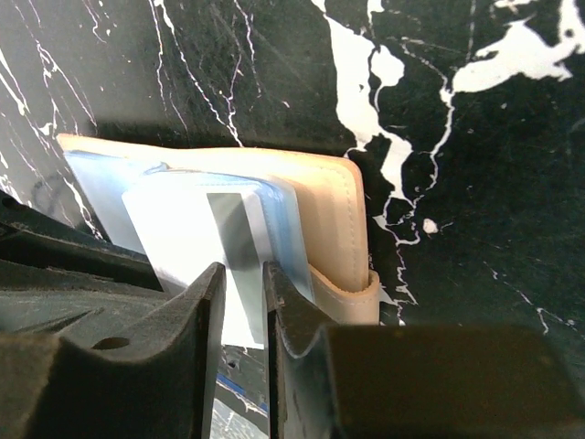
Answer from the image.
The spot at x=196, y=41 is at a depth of 114 mm.
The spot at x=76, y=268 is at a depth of 156 mm.
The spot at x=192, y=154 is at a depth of 140 mm.
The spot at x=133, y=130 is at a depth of 162 mm.
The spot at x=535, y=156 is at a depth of 84 mm.
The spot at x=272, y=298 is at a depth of 108 mm.
